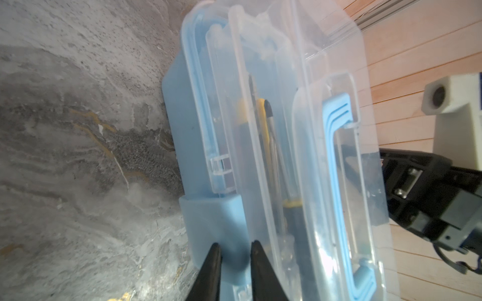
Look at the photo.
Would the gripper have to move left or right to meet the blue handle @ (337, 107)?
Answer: Going by the photo, right.
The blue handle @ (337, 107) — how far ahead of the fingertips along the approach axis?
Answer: The blue handle @ (337, 107): 0.033 meters.
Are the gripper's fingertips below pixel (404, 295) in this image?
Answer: No.
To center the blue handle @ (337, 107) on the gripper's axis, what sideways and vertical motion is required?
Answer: The gripper should go 0.057 meters to the right and 0.068 meters up.
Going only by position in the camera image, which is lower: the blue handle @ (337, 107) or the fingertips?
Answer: The fingertips are lower in the camera image.
